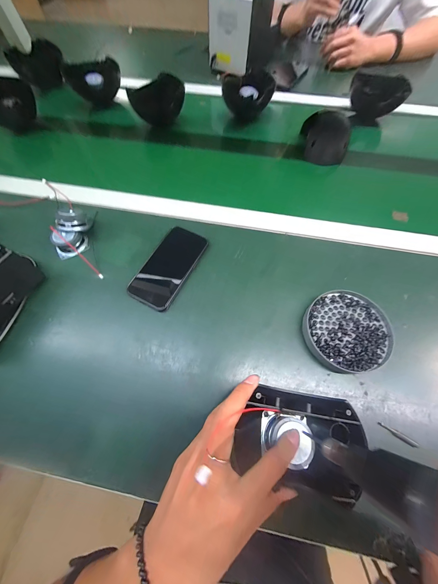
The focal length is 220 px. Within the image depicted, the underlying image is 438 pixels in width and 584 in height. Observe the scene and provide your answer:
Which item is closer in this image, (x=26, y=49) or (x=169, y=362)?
(x=169, y=362)

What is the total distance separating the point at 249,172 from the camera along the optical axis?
80.2 cm

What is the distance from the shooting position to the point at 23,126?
0.526 m

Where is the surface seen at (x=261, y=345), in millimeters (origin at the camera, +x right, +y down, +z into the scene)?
(61, 76, 315)

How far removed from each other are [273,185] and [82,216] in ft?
2.349

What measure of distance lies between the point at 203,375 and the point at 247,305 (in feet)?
0.388

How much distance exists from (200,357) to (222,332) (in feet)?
0.151

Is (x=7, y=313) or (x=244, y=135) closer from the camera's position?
(x=7, y=313)

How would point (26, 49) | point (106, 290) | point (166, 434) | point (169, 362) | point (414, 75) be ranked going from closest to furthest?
point (166, 434) < point (169, 362) < point (106, 290) < point (26, 49) < point (414, 75)

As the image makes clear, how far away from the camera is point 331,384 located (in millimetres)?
292

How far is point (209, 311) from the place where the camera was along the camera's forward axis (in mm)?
330

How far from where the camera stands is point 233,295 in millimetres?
341

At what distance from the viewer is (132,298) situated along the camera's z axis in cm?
33.9

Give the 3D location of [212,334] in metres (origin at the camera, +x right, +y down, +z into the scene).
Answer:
(-0.009, 0.061, 0.318)

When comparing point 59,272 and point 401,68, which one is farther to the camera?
point 401,68

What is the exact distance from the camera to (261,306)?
0.336 metres

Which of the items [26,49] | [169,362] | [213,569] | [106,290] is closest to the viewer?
[213,569]

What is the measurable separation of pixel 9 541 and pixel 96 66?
1.542 metres

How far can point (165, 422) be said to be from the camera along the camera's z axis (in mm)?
267

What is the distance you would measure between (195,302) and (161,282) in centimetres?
6.1

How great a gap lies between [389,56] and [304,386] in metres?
1.006

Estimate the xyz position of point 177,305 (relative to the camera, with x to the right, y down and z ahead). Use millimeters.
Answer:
(-64, 21, 336)

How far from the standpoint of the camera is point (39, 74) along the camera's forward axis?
0.607 m
